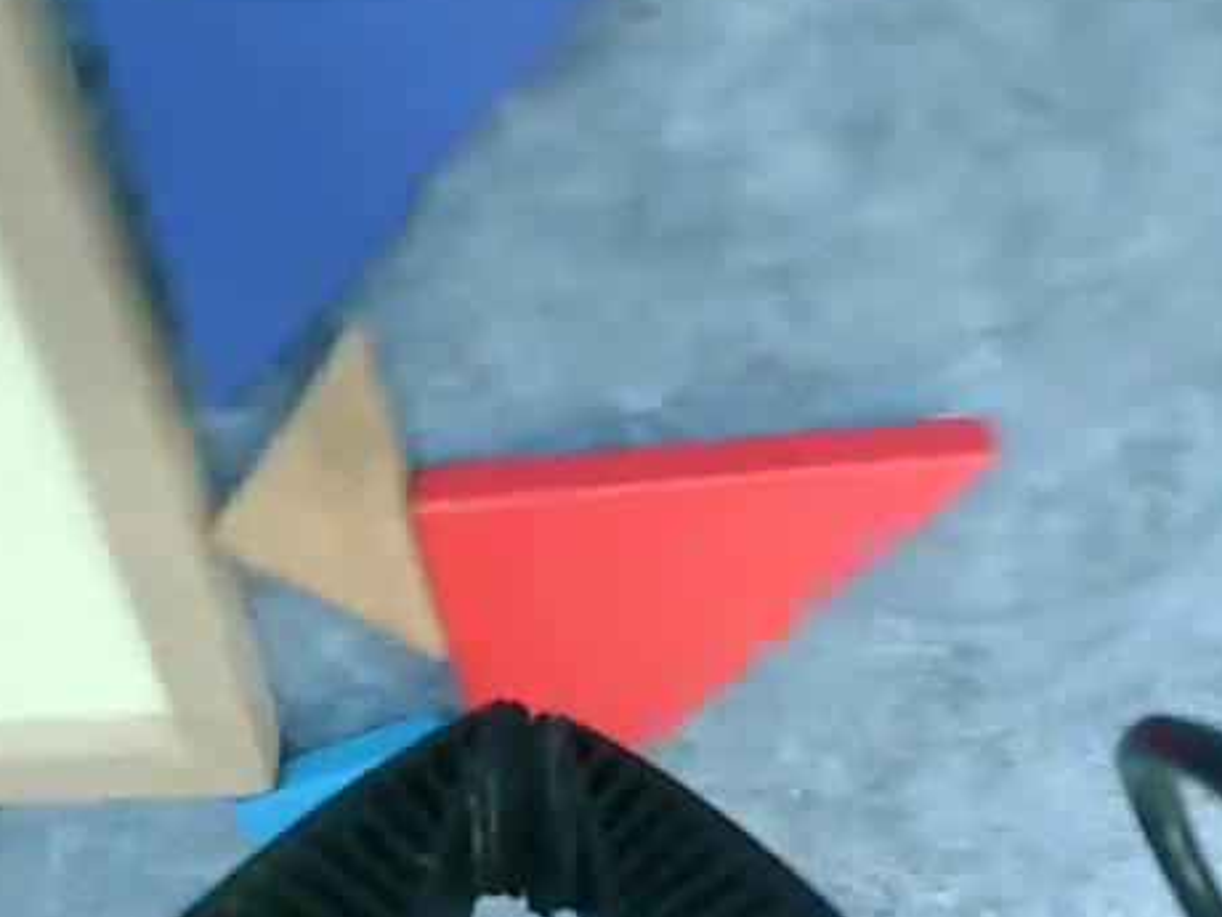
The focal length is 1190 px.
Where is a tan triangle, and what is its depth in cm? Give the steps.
Location: (336, 514)
Opposite edges: (213, 533), (405, 489)
Size in pixels = sqrt((405 - 213)**2 + (533 - 489)**2) = 197 px
True size ~ 2.4 cm
Distance from the camera = focal length * true size / size in pixels = 1190 * 2.4 / 197 = 14.5 cm
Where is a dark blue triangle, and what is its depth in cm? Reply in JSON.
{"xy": [298, 115], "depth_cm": 11.2}
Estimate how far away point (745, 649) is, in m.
0.156
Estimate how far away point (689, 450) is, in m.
0.143
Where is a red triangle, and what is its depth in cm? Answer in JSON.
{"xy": [660, 556], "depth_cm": 14.5}
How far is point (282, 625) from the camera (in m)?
0.162
